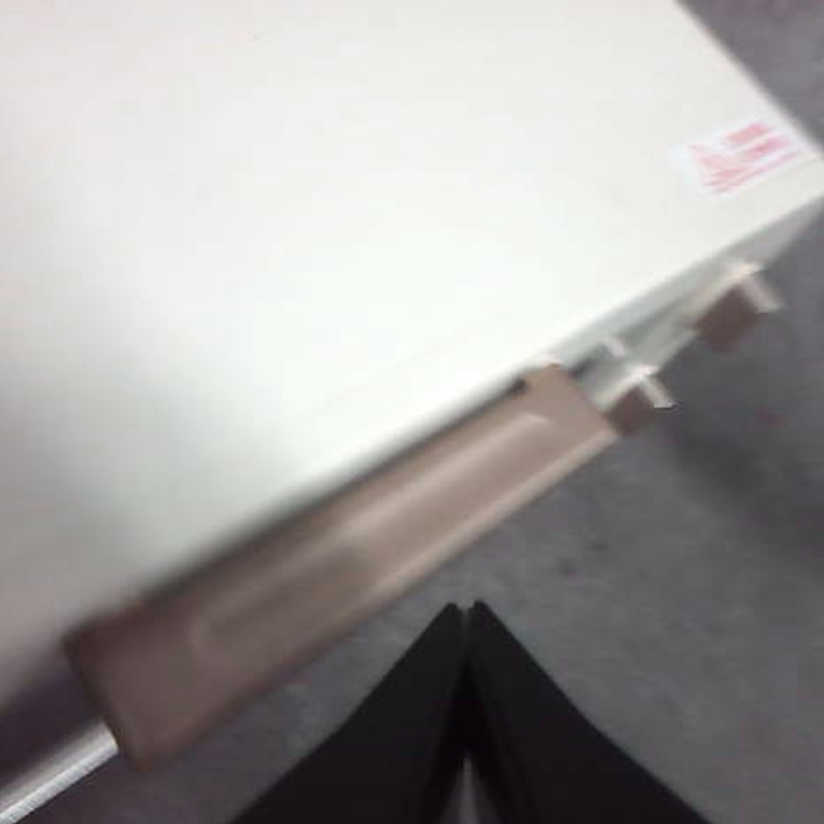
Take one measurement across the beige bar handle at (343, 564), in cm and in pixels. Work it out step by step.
Physical span ≈ 13.2 cm
Edges: (100, 704), (603, 417)
Apparent span = √((603 - 100)² + (704 - 417)²) = 579 px
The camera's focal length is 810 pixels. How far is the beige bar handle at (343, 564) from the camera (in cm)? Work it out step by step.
Distance from the camera = focal length · physical span / apparent span = 810 · 13.2 / 579 = 18.5 cm
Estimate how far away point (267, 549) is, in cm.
17.0
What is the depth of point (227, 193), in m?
0.191
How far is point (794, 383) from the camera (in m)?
0.529
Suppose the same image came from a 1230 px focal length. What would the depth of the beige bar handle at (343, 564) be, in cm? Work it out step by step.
Distance from the camera = focal length · physical span / apparent span = 1230 · 13.2 / 579 = 28.0 cm
